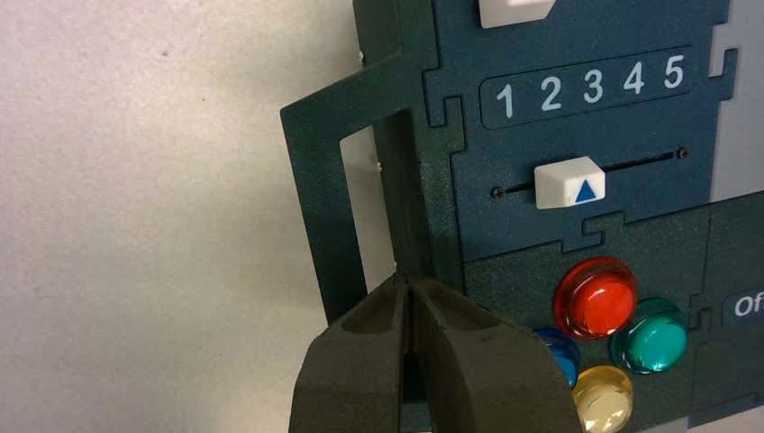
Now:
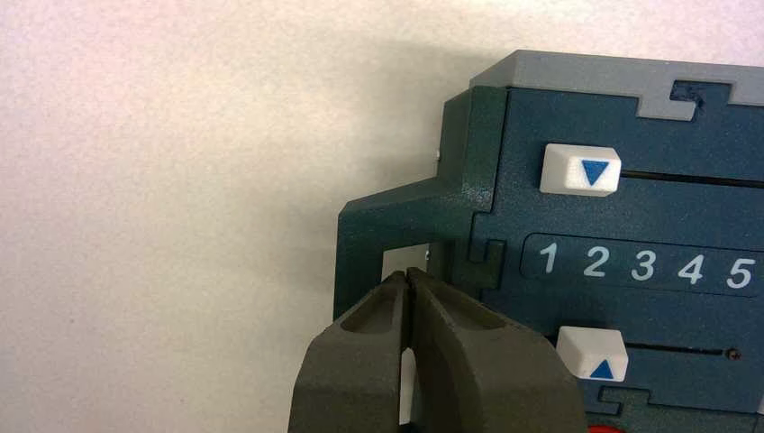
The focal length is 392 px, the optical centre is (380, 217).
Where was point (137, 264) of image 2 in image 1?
out of view
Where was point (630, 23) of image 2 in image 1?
out of view
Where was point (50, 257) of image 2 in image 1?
out of view
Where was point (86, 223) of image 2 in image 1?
out of view
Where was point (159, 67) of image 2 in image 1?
out of view
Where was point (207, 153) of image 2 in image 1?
out of view
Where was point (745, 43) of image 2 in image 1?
out of view
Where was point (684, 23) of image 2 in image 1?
out of view
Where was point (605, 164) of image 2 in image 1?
out of view
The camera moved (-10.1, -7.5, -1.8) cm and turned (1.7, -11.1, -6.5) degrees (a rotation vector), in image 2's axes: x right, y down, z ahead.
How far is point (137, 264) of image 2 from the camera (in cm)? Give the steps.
Same point in image 1: out of view, so can't triangulate
Depth: about 22.0 cm
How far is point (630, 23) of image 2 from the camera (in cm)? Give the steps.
Same point in image 1: out of view, so can't triangulate
Depth: about 18.0 cm
